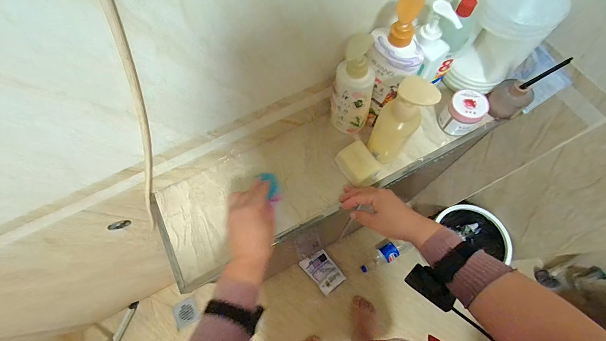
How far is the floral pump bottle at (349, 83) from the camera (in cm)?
50.9
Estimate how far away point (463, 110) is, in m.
0.540
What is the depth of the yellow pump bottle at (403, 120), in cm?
46.8
